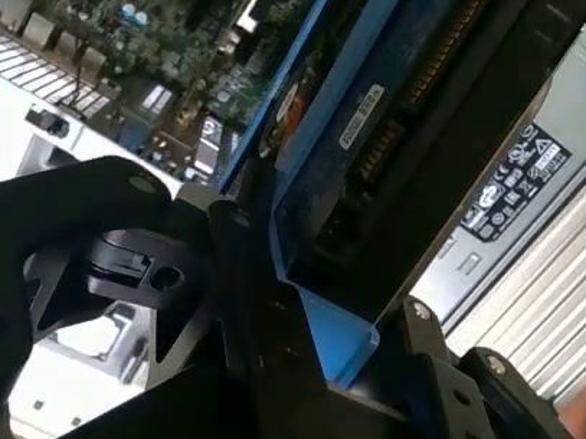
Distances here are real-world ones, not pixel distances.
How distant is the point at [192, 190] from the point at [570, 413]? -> About 34.2 in.
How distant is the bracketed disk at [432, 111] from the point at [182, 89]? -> About 12.8 in.
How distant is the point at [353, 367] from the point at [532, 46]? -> About 2.8 in.
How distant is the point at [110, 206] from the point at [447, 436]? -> About 2.6 in.
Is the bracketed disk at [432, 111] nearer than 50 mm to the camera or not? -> No.
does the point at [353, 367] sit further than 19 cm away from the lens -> No.
